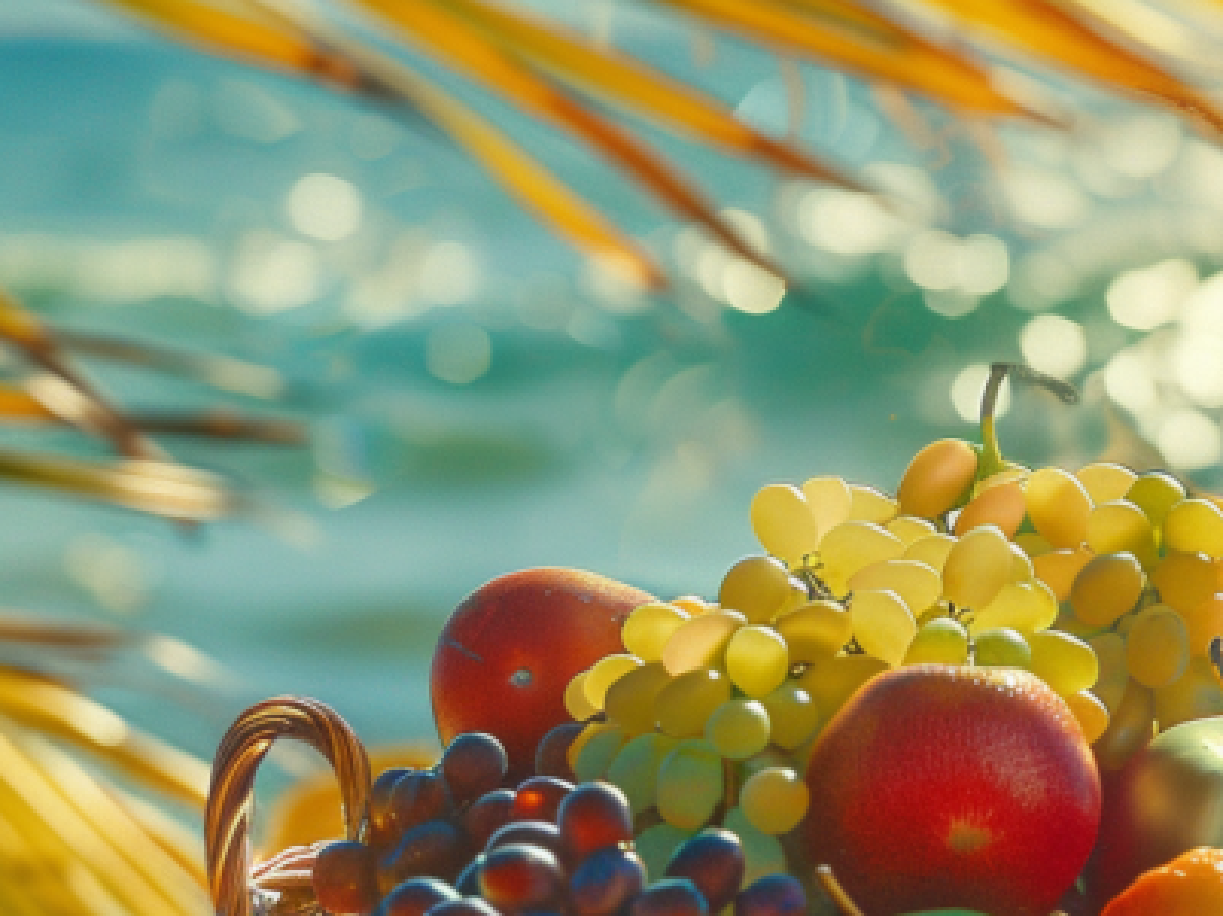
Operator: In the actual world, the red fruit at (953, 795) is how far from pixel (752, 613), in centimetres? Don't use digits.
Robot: Ten centimetres
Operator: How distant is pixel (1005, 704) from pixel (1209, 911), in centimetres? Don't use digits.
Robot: Nine centimetres
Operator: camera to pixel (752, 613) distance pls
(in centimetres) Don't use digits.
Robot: Ninety-two centimetres
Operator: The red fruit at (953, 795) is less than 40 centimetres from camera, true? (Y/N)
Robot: N
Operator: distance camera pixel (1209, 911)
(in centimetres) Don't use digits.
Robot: Eighty-one centimetres
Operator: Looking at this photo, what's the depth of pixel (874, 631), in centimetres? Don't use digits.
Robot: Ninety-one centimetres
